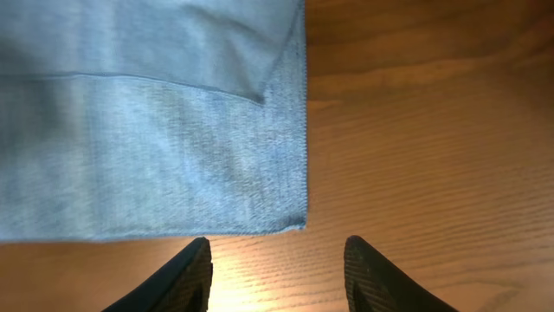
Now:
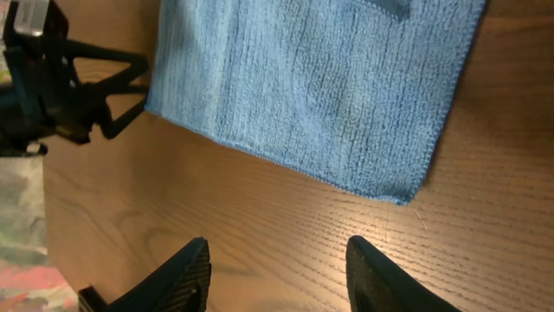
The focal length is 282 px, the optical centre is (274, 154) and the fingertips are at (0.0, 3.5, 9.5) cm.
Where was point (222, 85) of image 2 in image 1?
[87, 179]
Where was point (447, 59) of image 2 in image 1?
[296, 128]
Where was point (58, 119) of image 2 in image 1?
out of view
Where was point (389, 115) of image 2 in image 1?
[271, 170]
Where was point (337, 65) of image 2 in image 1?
[220, 141]
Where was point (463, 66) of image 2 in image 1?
[306, 131]
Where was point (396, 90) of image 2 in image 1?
[271, 152]
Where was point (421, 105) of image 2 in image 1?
[290, 158]
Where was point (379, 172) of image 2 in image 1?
[276, 212]
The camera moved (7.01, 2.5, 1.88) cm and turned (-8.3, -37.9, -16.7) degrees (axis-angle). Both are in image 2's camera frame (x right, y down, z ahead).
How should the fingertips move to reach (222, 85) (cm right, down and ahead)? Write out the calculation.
Same point in image 1: (87, 179)
Lens distortion: small
Without the rotation = (87, 179) rotated by (8.3, 37.9, 16.7) degrees = (299, 115)
Disparity in x = 299 - 222 = 77 px
Pixels from centre = 299 - 274 = 25 px
Depth = (focal length * move right - pixels from centre * move ahead) / disparity = (282 * 7.01 - 25 * 1.88) / 77 = (1976.82 - 47) / 77 = 1929.82 / 77 = 25.1 cm
Right of the camera = (x - centre x) * depth / focal length = (222 - 274) * 25.1 / 282 = -4.6 cm
Down from the camera = (y - centre y) * depth / focal length = (85 - 154) * 25.1 / 282 = -6.1 cm
From the fingertips = (right, down, depth) - fingertips = (-4.6, -6.1, 25.1) - (0.0, 3.5, 9.5) = (-4.6, -9.6, 15.6) cm
Between the fingers? no
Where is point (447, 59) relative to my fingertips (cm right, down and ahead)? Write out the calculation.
Same point in image 1: (296, 128)
Lens distortion: small
Without the rotation = (296, 128) rotated by (8.3, 37.9, 16.7) degrees = (551, 113)
Disparity in x = 551 - 447 = 104 px
Pixels from centre = 551 - 274 = 277 px
Depth = (focal length * move right - pixels from centre * move ahead) / disparity = (282 * 7.01 - 277 * 1.88) / 104 = (1976.82 - 520.76) / 104 = 1456.06 / 104 = 14.0 cm
Right of the camera = (x - centre x) * depth / focal length = (447 - 274) * 14.0 / 282 = 8.6 cm
Down from the camera = (y - centre y) * depth / focal length = (59 - 154) * 14.0 / 282 = -4.7 cm
From the fingertips = (right, down, depth) - fingertips = (8.6, -4.7, 14.0) - (0.0, 3.5, 9.5) = (8.6, -8.2, 4.5) cm
Between the fingers? no
